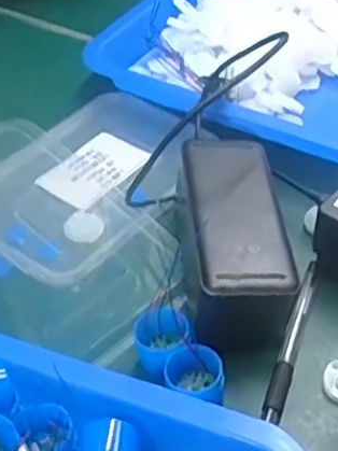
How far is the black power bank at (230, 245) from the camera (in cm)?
40.9
